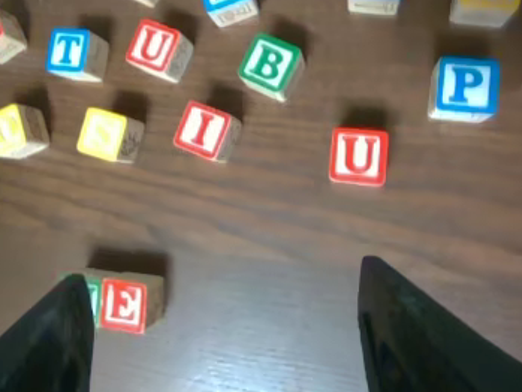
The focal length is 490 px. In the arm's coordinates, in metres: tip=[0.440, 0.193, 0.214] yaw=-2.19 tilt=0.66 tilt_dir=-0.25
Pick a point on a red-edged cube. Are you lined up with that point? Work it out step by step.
Red-edged cube: pixel (359, 144)
Going straight down, the gripper lands at: (307, 247)
Gap right in the picture: about 0.034 m
Gap up in the picture: about 0.060 m
Picture right, in the arm's axes = (cos(yaw), sin(yaw)) = (cos(-2.19), sin(-2.19)) = (-0.580, -0.814)
Picture up, in the arm's axes = (-sin(yaw), cos(yaw)) = (0.814, -0.580)
Move = gap right * picture right + gap up * picture up = 0.034 * (-0.580, -0.814) + 0.060 * (0.814, -0.580) = (0.029, -0.062) m
Goal = tip + move = (0.440, 0.193) + (0.029, -0.062) = (0.469, 0.131) m
Length of the move = sqrt(0.029^2 + (-0.062)^2) = 0.068 m
Lined up (within 0.02 m)? 0.068 >= 0.02, so no
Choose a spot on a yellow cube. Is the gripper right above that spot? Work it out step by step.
Yellow cube: pixel (111, 136)
Going straight down, the gripper lands at: (307, 247)
Gap right in the picture: about -0.121 m
Gap up in the picture: about 0.068 m
Picture right, in the arm's axes = (cos(yaw), sin(yaw)) = (cos(-2.19), sin(-2.19)) = (-0.580, -0.814)
Picture up, in the arm's axes = (-sin(yaw), cos(yaw)) = (0.814, -0.580)
Move = gap right * picture right + gap up * picture up = -0.121 * (-0.580, -0.814) + 0.068 * (0.814, -0.580) = (0.126, 0.059) m
Goal = tip + move = (0.440, 0.193) + (0.126, 0.059) = (0.566, 0.252) m
Length of the move = sqrt(0.126^2 + 0.059^2) = 0.139 m
Lined up (within 0.02 m)? 0.139 >= 0.02, so no
